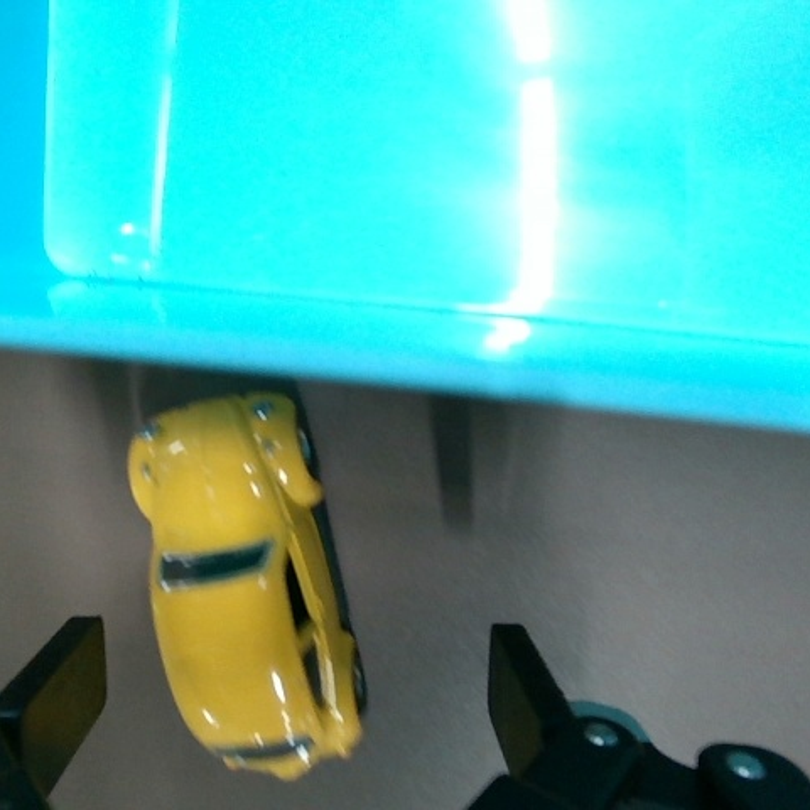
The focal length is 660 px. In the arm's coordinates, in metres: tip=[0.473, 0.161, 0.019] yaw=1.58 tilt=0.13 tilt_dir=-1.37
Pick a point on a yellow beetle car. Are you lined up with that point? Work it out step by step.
Yellow beetle car: pixel (247, 576)
Spot straight below the gripper: (298, 659)
Gap right in the image ≈ -0.011 m
Gap up in the image ≈ 0.023 m
Image right, in the arm's axes = (cos(yaw), sin(yaw)) = (cos(1.58), sin(1.58)) = (-0.009, 1.000)
Image up, in the arm's axes = (-sin(yaw), cos(yaw)) = (-1.000, -0.009)
Move = gap right × image right + gap up × image up = -0.011 × (-0.009, 1.000) + 0.023 × (-1.000, -0.009) = (-0.023, -0.011) m
New position = tip + move = (0.473, 0.161) + (-0.023, -0.011) = (0.450, 0.150) m
Distance to move = √((-0.023)² + (-0.011)²) = 0.025 m
Lined up (within 0.02 m)? 0.025 ≥ 0.02, so no
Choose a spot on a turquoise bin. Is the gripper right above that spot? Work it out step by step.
Turquoise bin: pixel (469, 336)
Spot straight below the gripper: (298, 659)
Gap right in the image ≈ 0.043 m
Gap up in the image ≈ 0.080 m
Image right, in the arm's axes = (cos(yaw), sin(yaw)) = (cos(1.58), sin(1.58)) = (-0.009, 1.000)
Image up, in the arm's axes = (-sin(yaw), cos(yaw)) = (-1.000, -0.009)
Move = gap right × image right + gap up × image up = 0.043 × (-0.009, 1.000) + 0.080 × (-1.000, -0.009) = (-0.080, 0.042) m
New position = tip + move = (0.473, 0.161) + (-0.080, 0.042) = (0.393, 0.203) m
Distance to move = √((-0.080)² + 0.042²) = 0.090 m
Lined up (within 0.02 m)? 0.090 ≥ 0.02, so no
